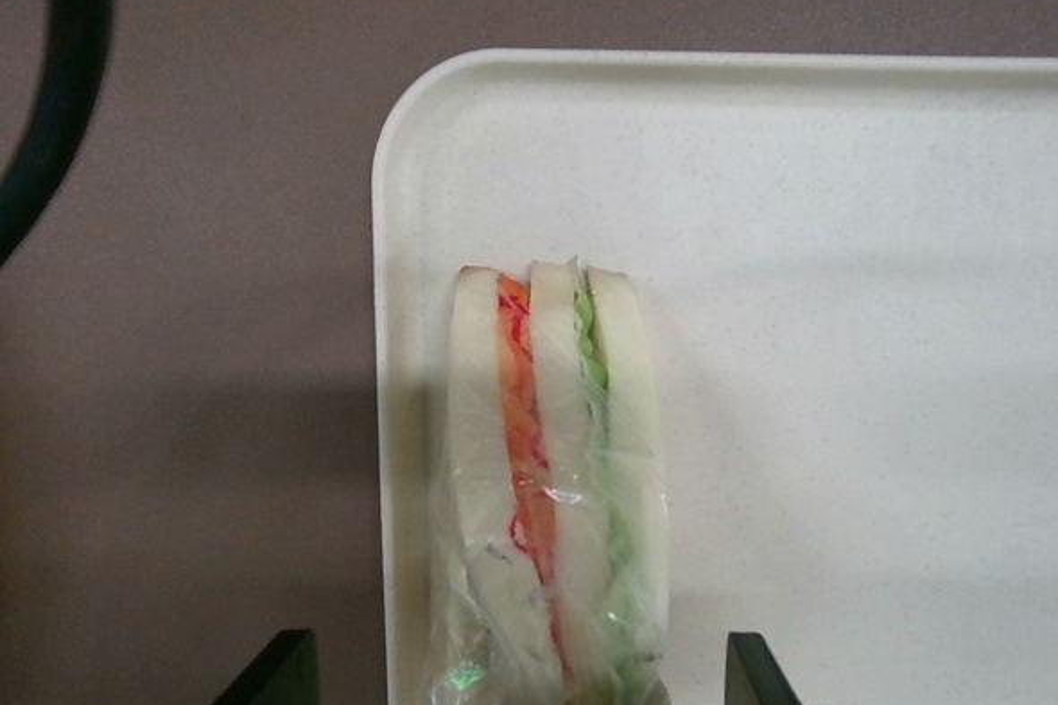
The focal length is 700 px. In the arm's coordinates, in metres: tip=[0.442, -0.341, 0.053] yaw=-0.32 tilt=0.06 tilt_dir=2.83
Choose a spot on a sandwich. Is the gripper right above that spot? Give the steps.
Sandwich: at (555, 553)
Where the gripper would land: (527, 642)
Gap right in the picture ≈ 0.009 m
Gap up in the picture ≈ 0.027 m
Picture right, in the arm's axes = (cos(yaw), sin(yaw)) = (cos(-0.32), sin(-0.32)) = (0.949, -0.315)
Picture up, in the arm's axes = (-sin(yaw), cos(yaw)) = (0.315, 0.949)
Move = gap right * picture right + gap up * picture up = 0.009 * (0.949, -0.315) + 0.027 * (0.315, 0.949) = (0.017, 0.023) m
Target = tip + move = (0.442, -0.341) + (0.017, 0.023) = (0.459, -0.318) m
Length of the move = sqrt(0.017^2 + 0.023^2) = 0.029 m
Lined up (within 0.02 m)? 0.029 >= 0.02, so no
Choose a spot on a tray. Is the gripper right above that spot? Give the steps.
Tray: at (859, 305)
Where the gripper would land: (527, 642)
Gap right in the picture ≈ 0.090 m
Gap up in the picture ≈ 0.077 m
Picture right, in the arm's axes = (cos(yaw), sin(yaw)) = (cos(-0.32), sin(-0.32)) = (0.949, -0.315)
Picture up, in the arm's axes = (-sin(yaw), cos(yaw)) = (0.315, 0.949)
Move = gap right * picture right + gap up * picture up = 0.090 * (0.949, -0.315) + 0.077 * (0.315, 0.949) = (0.110, 0.045) m
Target = tip + move = (0.442, -0.341) + (0.110, 0.045) = (0.552, -0.296) m
Length of the move = sqrt(0.110^2 + 0.045^2) = 0.119 m
Lined up (within 0.02 m)? 0.119 >= 0.02, so no
